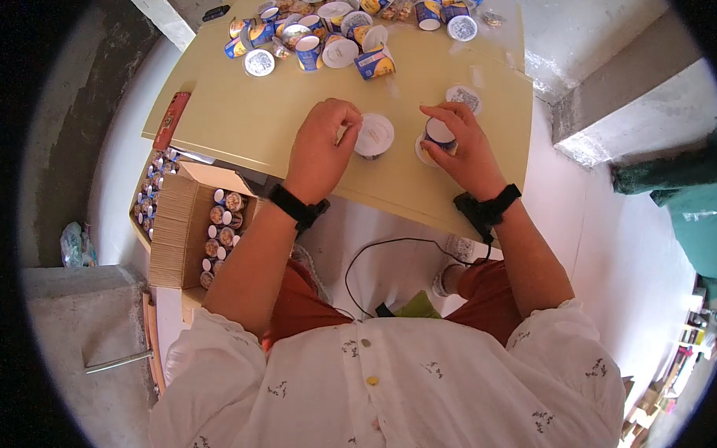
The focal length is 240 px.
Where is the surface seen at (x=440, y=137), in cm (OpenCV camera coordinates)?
(11.4, -12.4, 30.9)

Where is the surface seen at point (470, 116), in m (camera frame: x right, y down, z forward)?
(0.151, -0.149, 0.280)

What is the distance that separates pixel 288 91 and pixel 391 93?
8.16 inches

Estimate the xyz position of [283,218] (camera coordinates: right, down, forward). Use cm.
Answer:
(-8.7, -0.6, 26.9)

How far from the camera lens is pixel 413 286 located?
0.808 metres

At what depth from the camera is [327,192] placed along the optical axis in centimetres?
29.0

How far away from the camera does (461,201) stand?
34.7 cm

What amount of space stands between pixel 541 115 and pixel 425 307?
3.607 feet

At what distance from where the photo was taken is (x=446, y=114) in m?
0.278

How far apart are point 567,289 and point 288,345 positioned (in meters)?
0.385

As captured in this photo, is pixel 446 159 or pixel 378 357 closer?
pixel 378 357

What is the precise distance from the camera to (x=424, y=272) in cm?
81.0

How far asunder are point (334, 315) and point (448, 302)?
52.2cm

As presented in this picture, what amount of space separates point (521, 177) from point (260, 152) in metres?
0.499

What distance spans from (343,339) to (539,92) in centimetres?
131.5

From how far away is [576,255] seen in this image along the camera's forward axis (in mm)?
760

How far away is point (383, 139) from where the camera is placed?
338 mm

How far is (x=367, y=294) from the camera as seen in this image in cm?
81.0

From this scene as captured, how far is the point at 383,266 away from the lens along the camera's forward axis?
814mm
